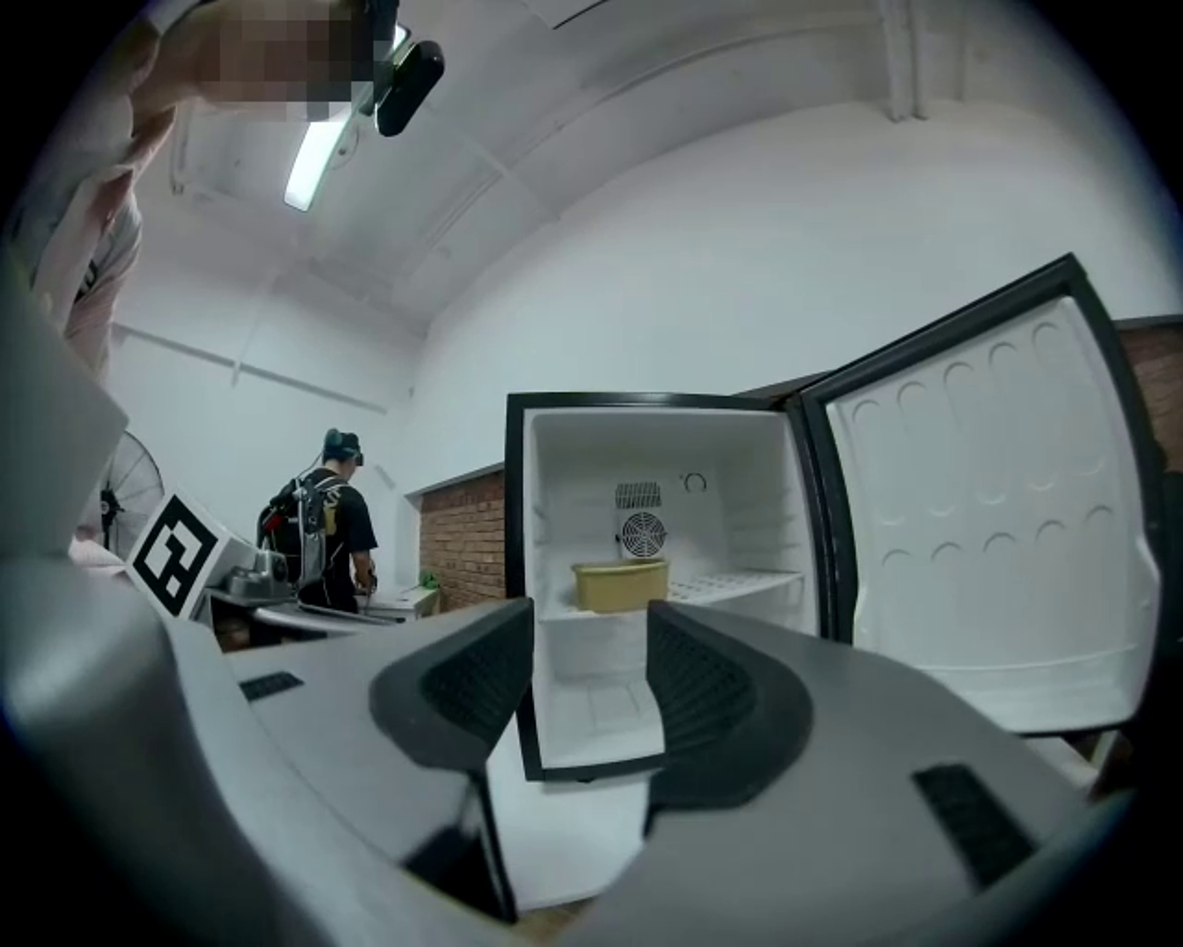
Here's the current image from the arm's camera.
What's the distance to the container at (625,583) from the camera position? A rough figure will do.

Approximately 0.30m.

